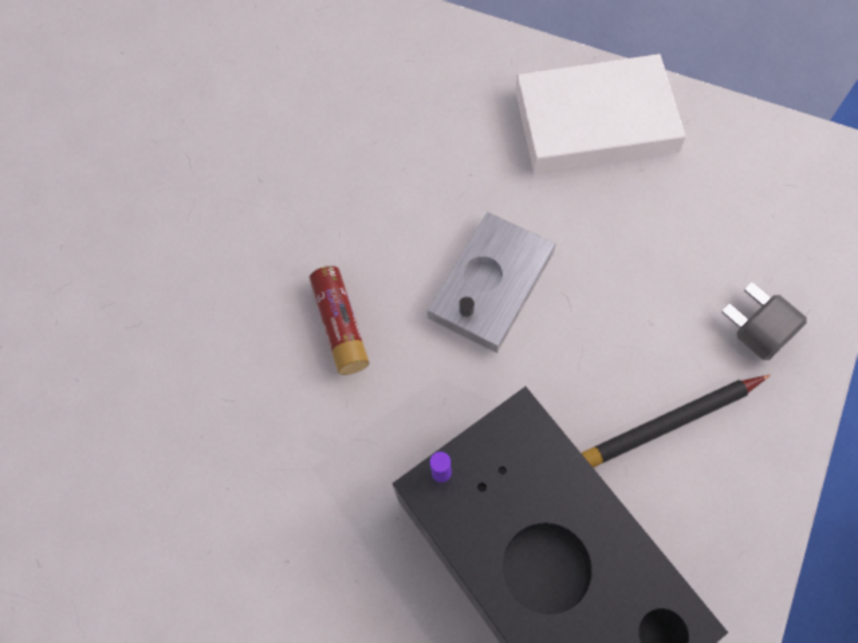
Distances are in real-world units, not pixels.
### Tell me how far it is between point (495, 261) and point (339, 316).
4.3 inches.

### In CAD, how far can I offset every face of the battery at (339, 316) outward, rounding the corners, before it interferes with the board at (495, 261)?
1.8 inches.

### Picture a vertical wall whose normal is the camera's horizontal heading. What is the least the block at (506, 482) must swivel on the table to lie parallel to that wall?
54°.

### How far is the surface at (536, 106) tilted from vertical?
90°.

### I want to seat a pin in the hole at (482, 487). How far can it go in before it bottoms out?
0.3 inches.

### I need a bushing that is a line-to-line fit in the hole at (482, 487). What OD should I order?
0.2 inches.

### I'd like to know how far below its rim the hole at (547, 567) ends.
0.8 inches.

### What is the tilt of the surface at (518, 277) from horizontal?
0°.

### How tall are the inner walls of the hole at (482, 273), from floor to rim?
0.4 inches.

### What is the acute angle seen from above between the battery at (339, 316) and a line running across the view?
72°.

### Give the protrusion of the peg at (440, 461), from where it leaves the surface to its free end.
1.0 inches.

